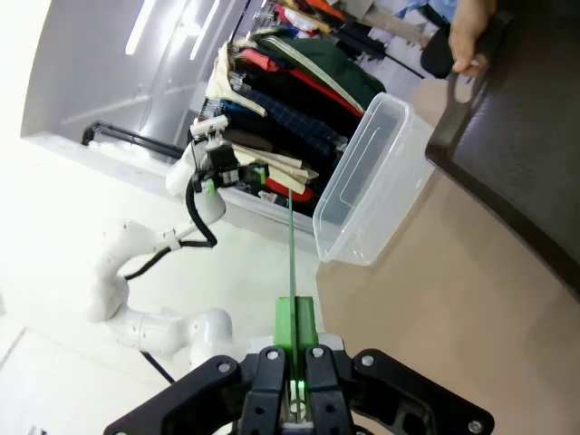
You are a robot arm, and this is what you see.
### Give me the difference in range between point column 363, row 331 and point column 405, row 373, the first being farther.
47 cm

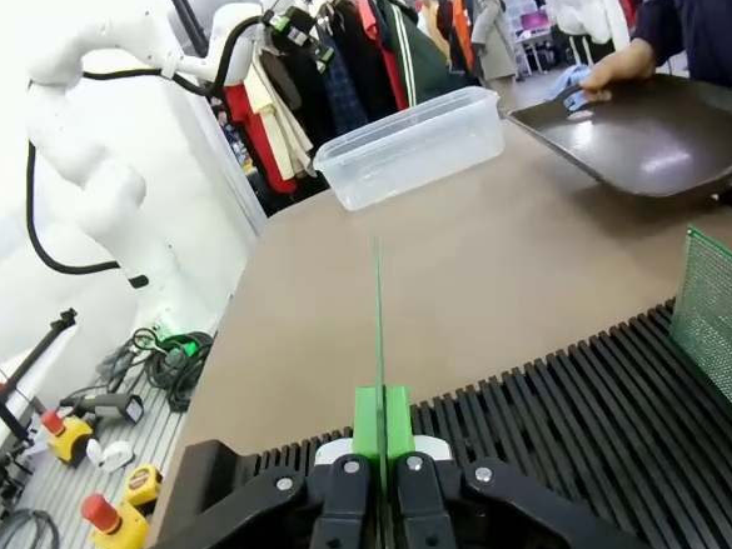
### Give me the difference in range between point column 26, row 265 and point column 274, row 405, the first being farther.
148 cm

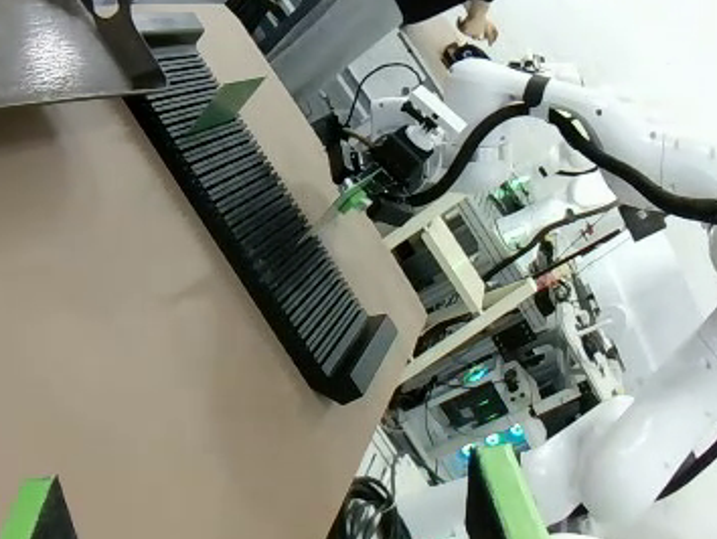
### Give me the difference in range between point column 657, row 35 and the rack at column 248, row 199, the first being farther.
246 cm

